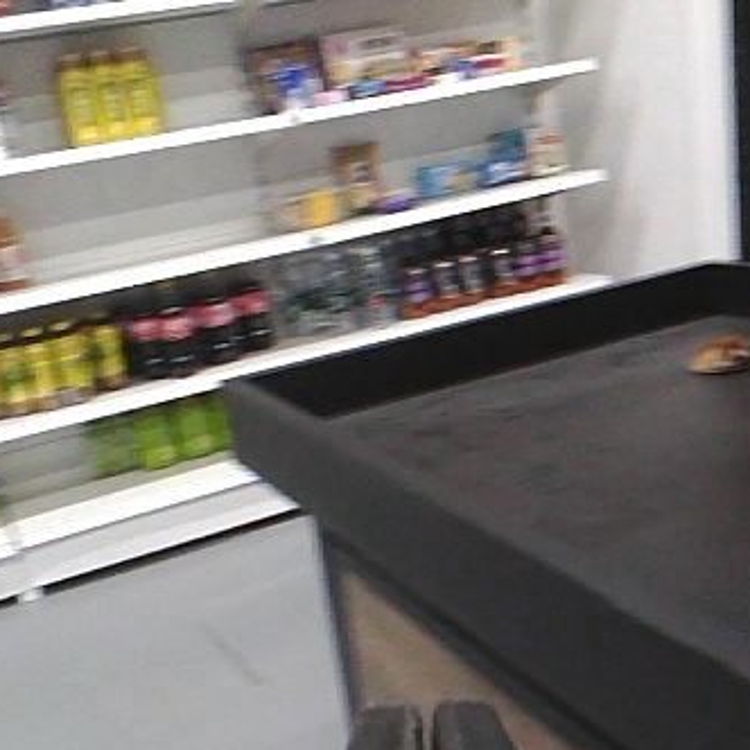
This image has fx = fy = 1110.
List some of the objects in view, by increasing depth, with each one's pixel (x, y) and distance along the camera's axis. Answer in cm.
1. yellow bottle: [75, 91], 264.0 cm
2. yellow bottle: [105, 71], 265.5 cm
3. yellow bottle: [145, 105], 271.9 cm
4. white shelf: [129, 495], 291.9 cm

